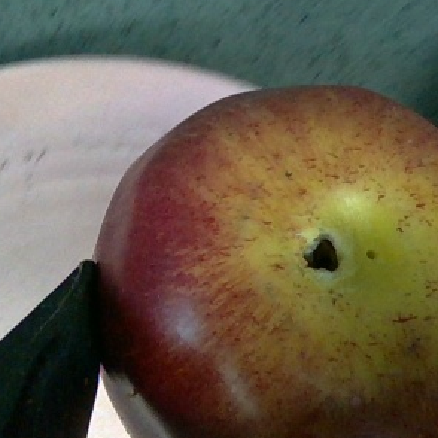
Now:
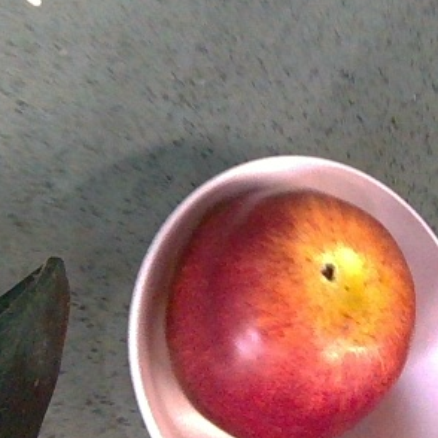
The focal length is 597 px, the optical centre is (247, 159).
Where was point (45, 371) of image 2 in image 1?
on the gripper
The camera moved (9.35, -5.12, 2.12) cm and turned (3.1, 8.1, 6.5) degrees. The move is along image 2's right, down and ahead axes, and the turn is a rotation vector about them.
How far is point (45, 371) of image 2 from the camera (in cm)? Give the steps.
In image 1: it moves with the camera, so can't triangulate
Depth ≈ 9.2 cm
